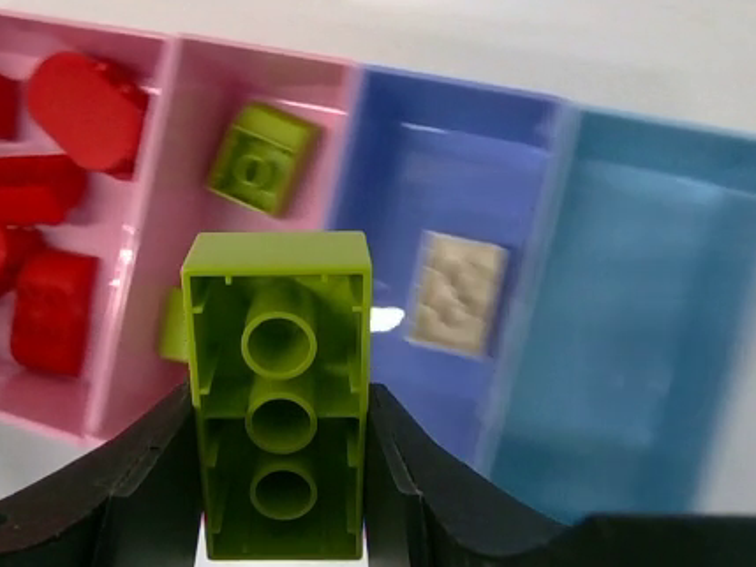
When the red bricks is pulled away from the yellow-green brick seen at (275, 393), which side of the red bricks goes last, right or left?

right

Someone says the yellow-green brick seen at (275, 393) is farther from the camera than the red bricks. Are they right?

no

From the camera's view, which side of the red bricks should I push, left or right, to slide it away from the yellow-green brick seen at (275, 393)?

right

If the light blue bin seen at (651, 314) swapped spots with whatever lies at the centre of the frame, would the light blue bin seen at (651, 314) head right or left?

left

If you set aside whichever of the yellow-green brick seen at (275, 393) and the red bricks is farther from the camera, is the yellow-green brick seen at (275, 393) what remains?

yes

